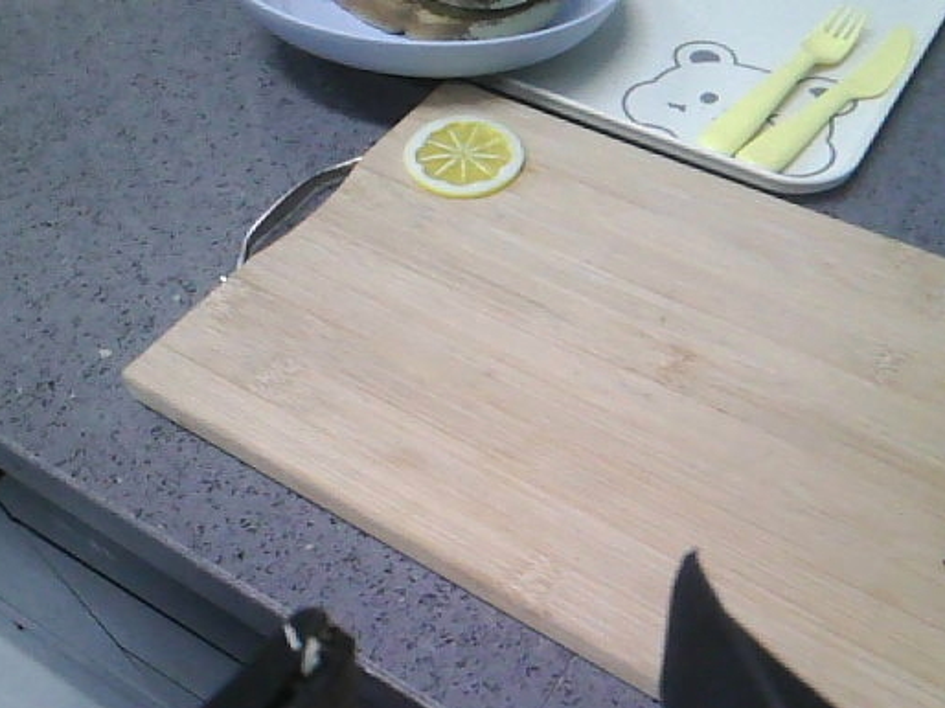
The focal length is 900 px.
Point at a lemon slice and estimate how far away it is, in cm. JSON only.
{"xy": [460, 157], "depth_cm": 43.4}
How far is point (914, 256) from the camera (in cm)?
39.8
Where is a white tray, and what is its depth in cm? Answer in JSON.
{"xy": [664, 65], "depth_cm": 50.8}
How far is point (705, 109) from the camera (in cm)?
48.4
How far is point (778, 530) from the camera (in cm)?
31.8
